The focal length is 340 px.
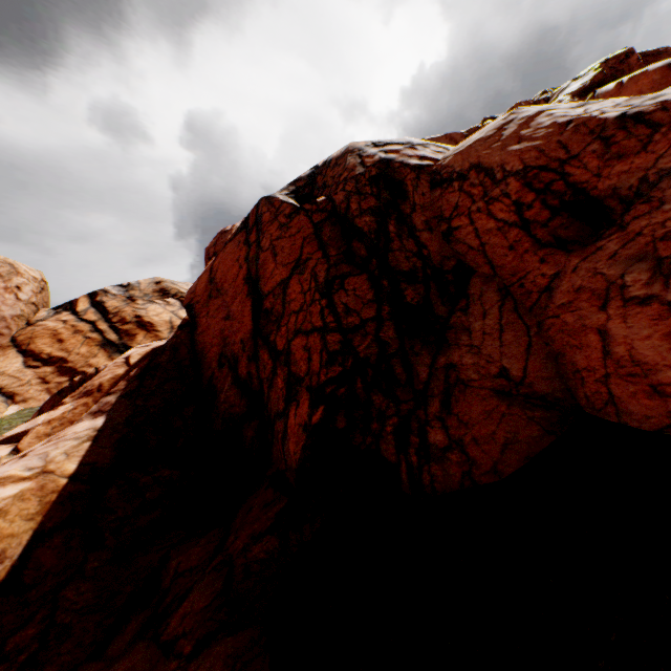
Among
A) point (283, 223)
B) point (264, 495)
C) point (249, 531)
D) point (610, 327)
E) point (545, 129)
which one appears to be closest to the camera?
point (610, 327)

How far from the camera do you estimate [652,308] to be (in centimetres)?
625

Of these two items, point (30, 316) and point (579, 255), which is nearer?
point (579, 255)

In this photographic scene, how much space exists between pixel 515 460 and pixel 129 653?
8.44 m

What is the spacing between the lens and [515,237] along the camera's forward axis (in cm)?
909

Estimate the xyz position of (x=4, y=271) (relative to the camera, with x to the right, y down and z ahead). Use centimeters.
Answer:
(-3189, -622, 3234)

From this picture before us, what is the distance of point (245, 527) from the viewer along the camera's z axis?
7.82m

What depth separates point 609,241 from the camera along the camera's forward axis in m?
7.34

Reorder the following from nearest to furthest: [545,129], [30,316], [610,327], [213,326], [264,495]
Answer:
[610,327] < [264,495] < [545,129] < [213,326] < [30,316]

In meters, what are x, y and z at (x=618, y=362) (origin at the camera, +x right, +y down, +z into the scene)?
(5.50, 0.52, 6.54)

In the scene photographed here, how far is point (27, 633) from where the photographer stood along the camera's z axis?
7.23 m

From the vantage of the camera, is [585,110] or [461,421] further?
[585,110]

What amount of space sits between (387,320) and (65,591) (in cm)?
1022

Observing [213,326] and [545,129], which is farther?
[213,326]

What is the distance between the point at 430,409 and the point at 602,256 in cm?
508

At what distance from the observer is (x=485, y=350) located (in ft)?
28.5

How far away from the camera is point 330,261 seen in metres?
10.5

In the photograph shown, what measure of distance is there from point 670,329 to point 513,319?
319cm

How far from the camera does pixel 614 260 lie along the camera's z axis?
7.11 meters

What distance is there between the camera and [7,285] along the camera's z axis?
3219 cm

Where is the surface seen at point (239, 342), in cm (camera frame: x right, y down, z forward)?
(-348, 25, 1217)

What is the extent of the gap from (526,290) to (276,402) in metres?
7.56

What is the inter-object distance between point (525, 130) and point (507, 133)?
0.53 m
